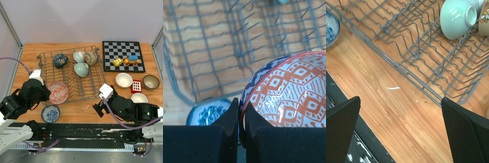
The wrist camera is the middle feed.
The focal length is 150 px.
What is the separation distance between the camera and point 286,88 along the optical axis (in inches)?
6.75

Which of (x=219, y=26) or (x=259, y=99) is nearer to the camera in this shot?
(x=259, y=99)

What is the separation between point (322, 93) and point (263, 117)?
72 millimetres

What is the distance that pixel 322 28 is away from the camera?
1.499 ft

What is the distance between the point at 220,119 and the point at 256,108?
0.076 m

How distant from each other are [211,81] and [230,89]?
5.0 cm

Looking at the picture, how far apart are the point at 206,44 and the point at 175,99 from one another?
5.99 inches

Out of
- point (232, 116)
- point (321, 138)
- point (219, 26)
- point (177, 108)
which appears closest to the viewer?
point (321, 138)

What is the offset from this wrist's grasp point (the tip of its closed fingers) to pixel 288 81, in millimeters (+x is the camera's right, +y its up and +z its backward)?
(52, 19, -19)

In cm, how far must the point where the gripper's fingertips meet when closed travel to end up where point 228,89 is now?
22.9

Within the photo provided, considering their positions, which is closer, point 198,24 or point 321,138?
point 321,138

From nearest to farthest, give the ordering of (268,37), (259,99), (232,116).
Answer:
(232,116) → (259,99) → (268,37)

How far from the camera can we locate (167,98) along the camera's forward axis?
0.338m

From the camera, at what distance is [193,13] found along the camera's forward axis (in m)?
0.361

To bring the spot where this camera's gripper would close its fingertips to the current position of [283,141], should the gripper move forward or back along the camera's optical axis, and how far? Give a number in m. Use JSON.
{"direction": "back", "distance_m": 0.117}

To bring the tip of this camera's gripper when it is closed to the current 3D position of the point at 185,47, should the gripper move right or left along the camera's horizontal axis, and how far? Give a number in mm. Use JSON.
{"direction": "left", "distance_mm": 139}

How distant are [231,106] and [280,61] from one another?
0.052 m

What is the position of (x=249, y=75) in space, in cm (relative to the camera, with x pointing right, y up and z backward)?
(1.3, 1.6, -39.1)

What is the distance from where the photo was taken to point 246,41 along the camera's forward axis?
1.283 ft

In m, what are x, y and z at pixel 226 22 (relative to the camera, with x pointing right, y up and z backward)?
(-0.048, 0.154, -0.380)

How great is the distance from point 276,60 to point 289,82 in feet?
0.187

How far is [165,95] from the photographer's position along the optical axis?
33.7 cm

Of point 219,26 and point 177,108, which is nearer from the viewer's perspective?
point 177,108

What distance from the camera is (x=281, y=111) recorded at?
6.87 inches

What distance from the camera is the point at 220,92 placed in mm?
370

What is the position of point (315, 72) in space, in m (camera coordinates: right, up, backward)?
(0.077, 0.010, -0.160)

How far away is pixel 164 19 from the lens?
1.126 ft
